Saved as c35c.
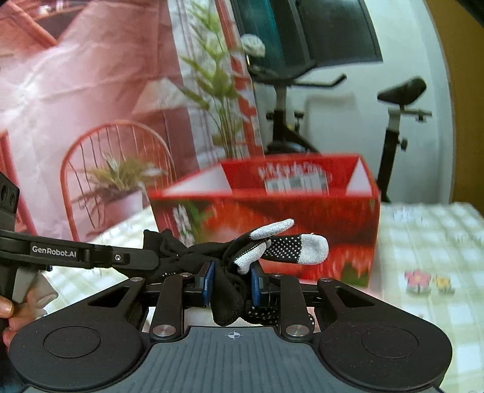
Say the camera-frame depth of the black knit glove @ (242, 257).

0.126 metres

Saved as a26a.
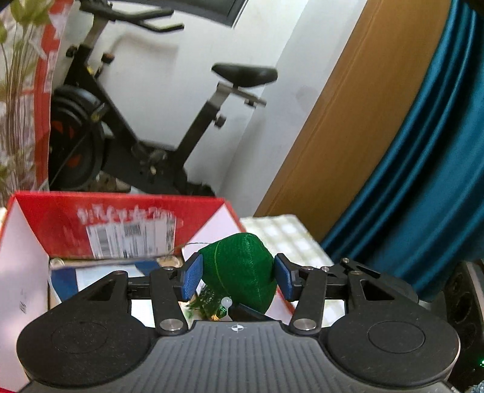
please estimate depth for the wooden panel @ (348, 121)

0.575 metres

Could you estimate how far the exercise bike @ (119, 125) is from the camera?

0.785 metres

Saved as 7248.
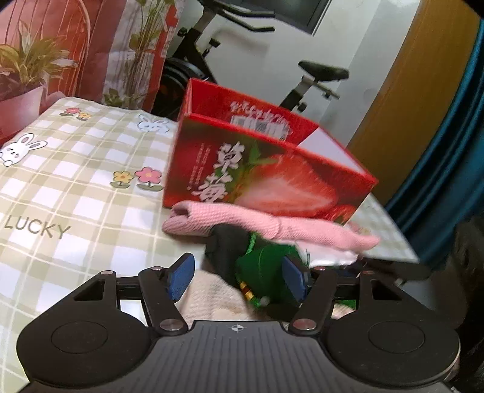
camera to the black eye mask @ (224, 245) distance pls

0.225 metres

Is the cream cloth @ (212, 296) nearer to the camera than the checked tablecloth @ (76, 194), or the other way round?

The cream cloth

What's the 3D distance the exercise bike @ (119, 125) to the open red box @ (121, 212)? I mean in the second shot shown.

0.698 metres

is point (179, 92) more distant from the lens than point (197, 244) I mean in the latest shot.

Yes

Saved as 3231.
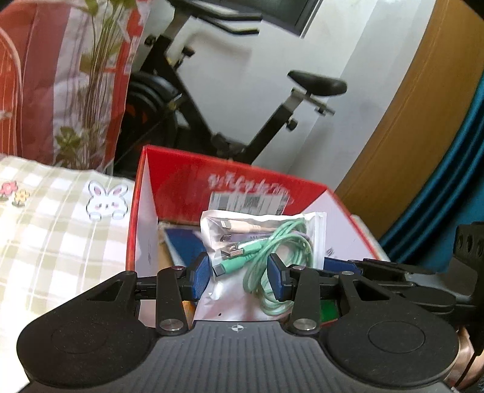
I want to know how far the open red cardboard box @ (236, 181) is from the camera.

0.320 metres

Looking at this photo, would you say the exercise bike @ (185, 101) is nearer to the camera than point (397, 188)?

No

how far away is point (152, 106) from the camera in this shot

0.840 metres

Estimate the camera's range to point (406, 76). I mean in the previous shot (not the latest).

0.549 metres

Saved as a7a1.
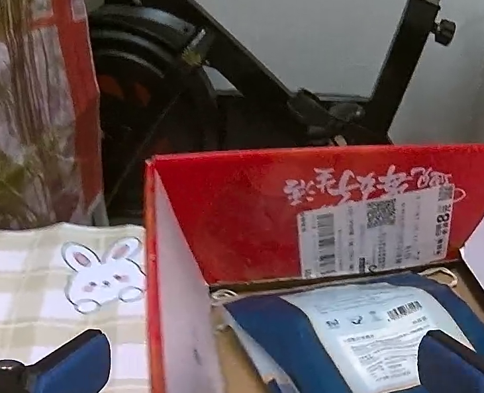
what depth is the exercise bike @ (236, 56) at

0.989 metres

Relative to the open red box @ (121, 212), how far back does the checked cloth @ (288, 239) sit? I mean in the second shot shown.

0.280 metres

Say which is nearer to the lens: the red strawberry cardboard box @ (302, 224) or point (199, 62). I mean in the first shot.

The red strawberry cardboard box @ (302, 224)

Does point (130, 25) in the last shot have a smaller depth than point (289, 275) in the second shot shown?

No

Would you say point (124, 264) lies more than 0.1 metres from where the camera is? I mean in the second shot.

Yes

